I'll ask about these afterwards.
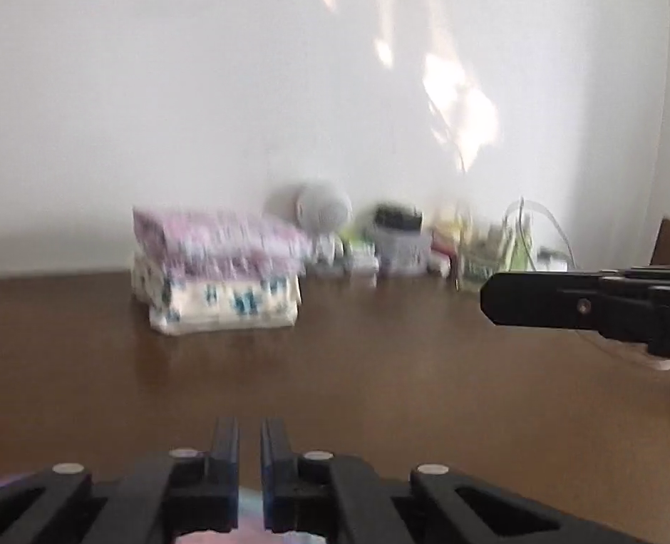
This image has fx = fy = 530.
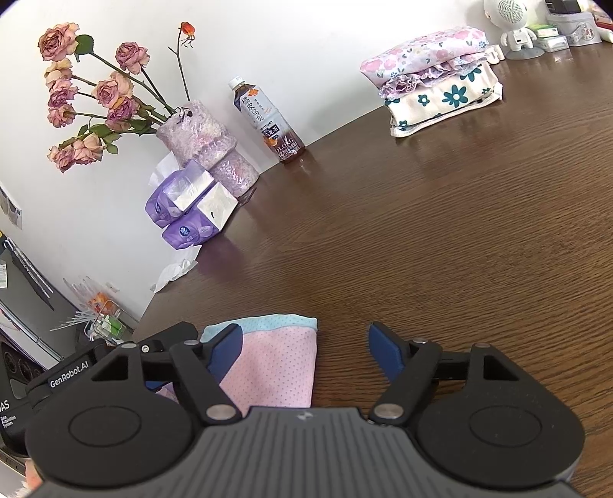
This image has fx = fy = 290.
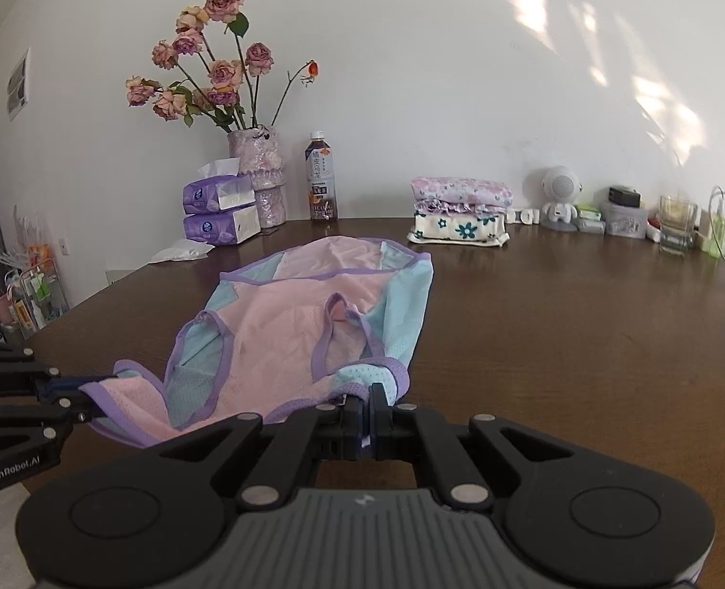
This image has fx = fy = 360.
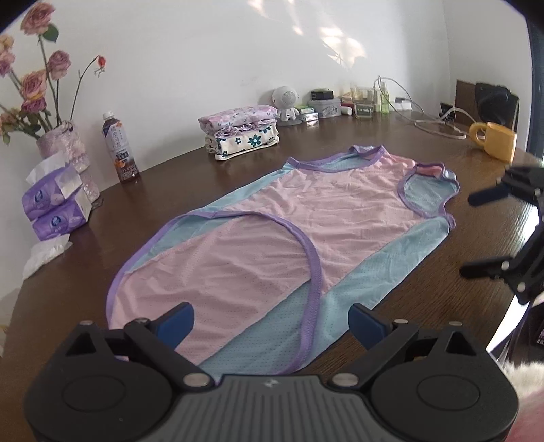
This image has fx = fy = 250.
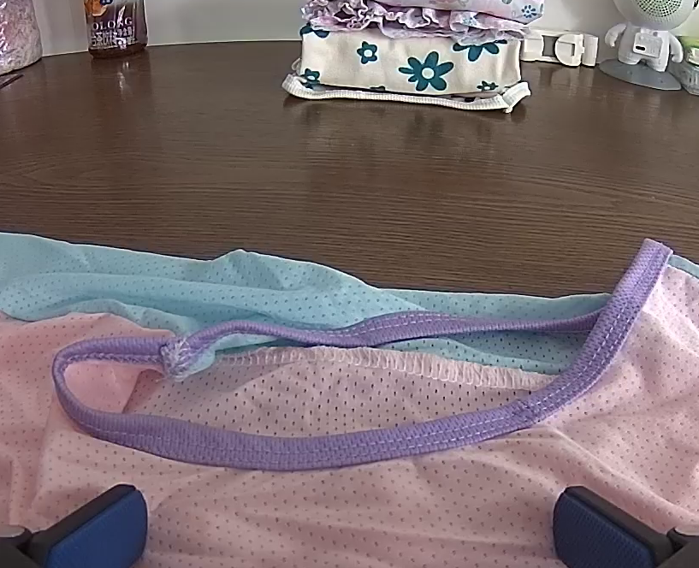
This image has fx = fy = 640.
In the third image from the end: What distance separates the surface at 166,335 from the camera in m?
0.366

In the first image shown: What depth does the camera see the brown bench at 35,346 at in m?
0.431

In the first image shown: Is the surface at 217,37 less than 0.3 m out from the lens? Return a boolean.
False

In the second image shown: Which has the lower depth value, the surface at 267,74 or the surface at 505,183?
surface at 505,183

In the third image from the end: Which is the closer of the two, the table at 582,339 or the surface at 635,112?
table at 582,339

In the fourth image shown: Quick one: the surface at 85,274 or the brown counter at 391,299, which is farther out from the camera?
surface at 85,274

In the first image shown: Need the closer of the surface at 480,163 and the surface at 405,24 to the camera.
surface at 405,24

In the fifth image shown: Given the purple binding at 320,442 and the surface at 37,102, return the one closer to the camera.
purple binding at 320,442

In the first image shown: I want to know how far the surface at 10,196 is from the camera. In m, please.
0.581

